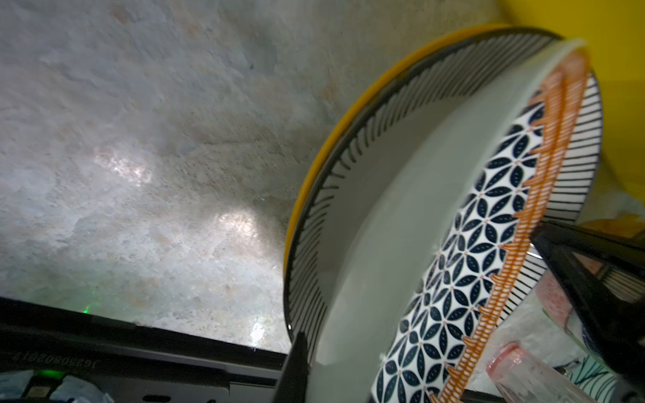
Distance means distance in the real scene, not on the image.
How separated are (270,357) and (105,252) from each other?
0.132 metres

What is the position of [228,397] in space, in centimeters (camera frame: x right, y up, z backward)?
(-7.3, -14.1, -17.8)

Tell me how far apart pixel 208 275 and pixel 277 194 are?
0.197 ft

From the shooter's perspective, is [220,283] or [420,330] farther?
[420,330]

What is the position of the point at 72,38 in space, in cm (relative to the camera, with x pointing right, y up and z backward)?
(-8.9, 5.4, -8.4)

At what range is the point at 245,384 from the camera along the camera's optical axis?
0.181 metres

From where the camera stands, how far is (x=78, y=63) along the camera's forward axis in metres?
0.087

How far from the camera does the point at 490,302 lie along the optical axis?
18.1 cm

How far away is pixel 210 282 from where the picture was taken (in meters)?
0.139

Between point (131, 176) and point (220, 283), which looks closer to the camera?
point (131, 176)

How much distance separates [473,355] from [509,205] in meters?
0.107

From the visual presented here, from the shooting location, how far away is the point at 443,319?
18.1cm

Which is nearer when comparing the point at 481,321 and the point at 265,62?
the point at 265,62

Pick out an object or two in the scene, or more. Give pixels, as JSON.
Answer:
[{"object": "striped-rim plate", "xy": [350, 155]}]

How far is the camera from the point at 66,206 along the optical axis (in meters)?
0.101

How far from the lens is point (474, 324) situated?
18.2 cm

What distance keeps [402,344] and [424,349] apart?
24 mm

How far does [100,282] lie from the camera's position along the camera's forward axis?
0.117 metres
